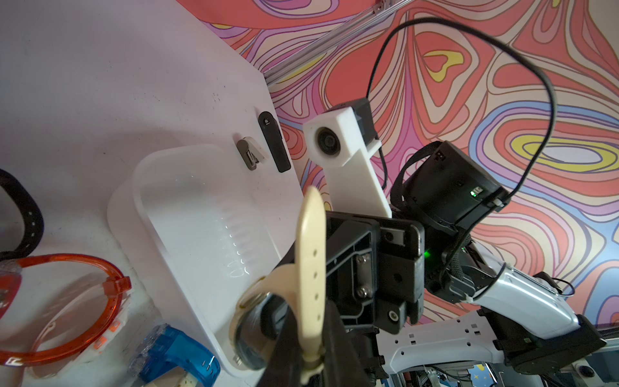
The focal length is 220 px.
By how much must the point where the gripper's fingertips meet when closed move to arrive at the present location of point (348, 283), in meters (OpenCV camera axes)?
(0.027, 0.011, 0.058)

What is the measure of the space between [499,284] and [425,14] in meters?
0.717

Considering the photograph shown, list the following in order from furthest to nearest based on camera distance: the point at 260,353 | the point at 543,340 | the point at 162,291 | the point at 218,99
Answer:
the point at 218,99
the point at 543,340
the point at 162,291
the point at 260,353

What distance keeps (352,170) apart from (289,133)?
26.18 inches

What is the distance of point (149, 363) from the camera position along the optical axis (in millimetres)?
183

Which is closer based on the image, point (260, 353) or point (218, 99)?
point (260, 353)

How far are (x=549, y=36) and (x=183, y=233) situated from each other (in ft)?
3.039

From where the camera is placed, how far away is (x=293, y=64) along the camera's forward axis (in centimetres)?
75.9

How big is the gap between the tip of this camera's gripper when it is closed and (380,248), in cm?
8.4

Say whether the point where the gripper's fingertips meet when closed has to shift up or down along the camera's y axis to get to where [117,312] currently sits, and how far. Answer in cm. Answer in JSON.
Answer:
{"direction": "down", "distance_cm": 3.9}

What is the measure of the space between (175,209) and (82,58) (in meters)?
0.181

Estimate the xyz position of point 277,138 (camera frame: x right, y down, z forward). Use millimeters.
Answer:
(-91, -135, 604)

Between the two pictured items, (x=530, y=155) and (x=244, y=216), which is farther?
(x=530, y=155)

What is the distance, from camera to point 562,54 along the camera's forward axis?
547 millimetres

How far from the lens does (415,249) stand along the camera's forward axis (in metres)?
0.150

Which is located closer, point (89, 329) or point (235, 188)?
point (89, 329)

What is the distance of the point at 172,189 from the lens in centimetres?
28.1

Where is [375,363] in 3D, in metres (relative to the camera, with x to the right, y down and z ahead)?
(0.116, 0.289, 0.385)

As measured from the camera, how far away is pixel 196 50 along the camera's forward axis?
1.441 ft

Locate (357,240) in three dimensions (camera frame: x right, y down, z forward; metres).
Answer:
(0.031, 0.030, 0.142)

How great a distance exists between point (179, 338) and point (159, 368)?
0.030m

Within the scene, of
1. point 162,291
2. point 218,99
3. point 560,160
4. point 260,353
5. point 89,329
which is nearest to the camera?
point 260,353

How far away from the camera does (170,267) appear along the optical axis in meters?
0.196

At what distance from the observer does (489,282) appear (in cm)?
24.8

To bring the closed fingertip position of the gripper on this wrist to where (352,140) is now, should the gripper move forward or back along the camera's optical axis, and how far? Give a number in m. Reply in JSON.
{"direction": "forward", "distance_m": 0.048}

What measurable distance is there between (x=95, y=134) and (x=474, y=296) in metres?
0.449

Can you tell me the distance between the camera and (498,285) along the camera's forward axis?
0.816 feet
